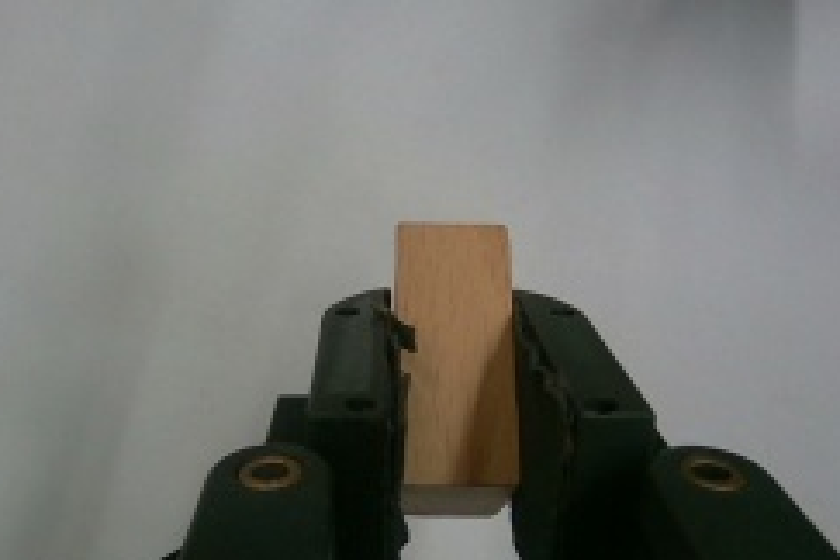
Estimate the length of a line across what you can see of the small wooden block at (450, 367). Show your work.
Actual span ≈ 1.2 cm
Edge pixels: (404, 369), (511, 366)
Span in the image = √((511 - 404)² + (369 - 366)²) = 107 px
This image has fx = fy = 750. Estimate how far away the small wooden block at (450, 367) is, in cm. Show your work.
Distance from the camera = focal length × actual span / span in the image = 750 × 1.2 / 107 = 8.4 cm
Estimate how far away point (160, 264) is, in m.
0.190
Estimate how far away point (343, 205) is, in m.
0.196
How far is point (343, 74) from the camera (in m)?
0.211
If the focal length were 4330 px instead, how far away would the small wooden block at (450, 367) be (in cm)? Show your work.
Distance from the camera = focal length × actual span / span in the image = 4330 × 1.2 / 107 = 48.6 cm
